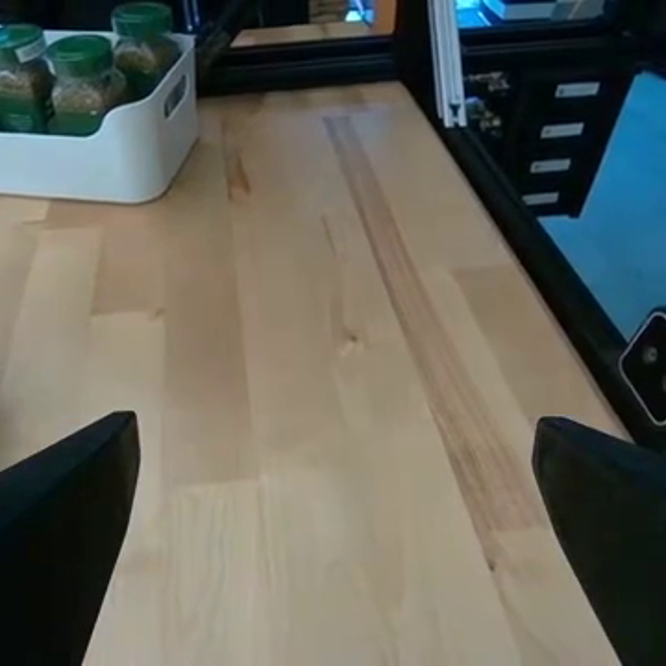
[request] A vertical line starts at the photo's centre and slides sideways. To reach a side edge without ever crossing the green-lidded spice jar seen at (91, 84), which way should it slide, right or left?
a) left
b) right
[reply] b
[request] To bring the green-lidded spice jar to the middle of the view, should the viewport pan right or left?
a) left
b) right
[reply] a
